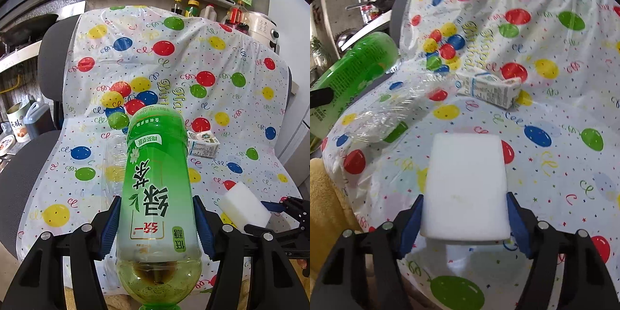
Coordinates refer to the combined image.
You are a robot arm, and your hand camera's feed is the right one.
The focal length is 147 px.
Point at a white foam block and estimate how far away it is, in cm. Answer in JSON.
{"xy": [466, 188], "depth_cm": 11.6}
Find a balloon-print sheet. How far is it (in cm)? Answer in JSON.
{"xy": [571, 167], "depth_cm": 15.7}
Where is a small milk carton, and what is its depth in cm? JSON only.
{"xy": [488, 89], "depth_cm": 20.6}
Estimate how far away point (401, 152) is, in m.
0.17
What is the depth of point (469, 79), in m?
0.21
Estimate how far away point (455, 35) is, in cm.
23.8
